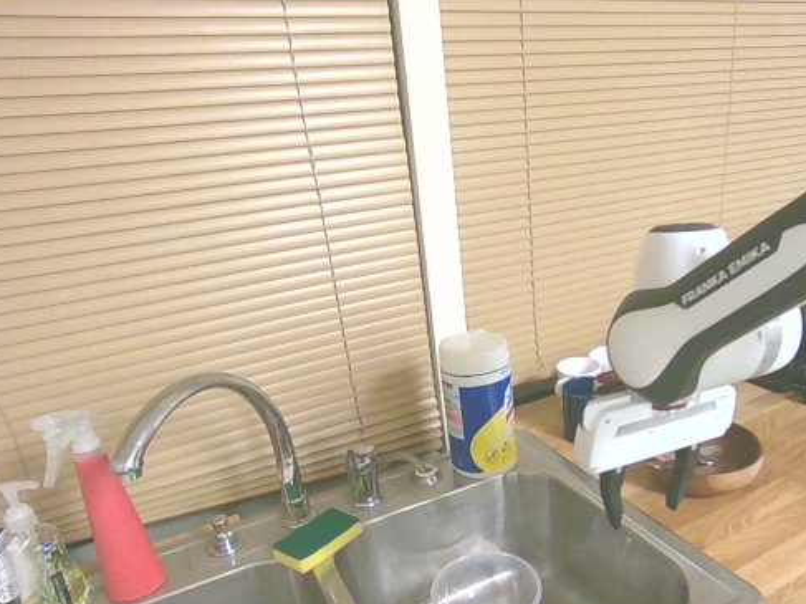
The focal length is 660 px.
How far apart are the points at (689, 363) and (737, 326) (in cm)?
5.3
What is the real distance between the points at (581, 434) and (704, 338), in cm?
23.1
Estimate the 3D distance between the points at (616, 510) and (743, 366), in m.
0.261
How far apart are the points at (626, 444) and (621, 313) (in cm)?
19.3
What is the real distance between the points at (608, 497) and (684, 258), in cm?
28.9
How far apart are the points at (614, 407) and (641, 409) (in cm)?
3.4
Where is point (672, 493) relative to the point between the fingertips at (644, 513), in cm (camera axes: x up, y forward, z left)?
2.3, 0.8, -3.6
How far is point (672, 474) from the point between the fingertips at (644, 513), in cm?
5.9
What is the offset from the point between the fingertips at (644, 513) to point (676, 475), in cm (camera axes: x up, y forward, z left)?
4.7, -0.4, -3.7
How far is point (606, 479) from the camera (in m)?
0.744
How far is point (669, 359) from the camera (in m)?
0.522
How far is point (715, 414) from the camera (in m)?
0.749
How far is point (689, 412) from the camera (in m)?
0.732
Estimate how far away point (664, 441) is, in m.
0.729
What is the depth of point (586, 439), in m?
0.691
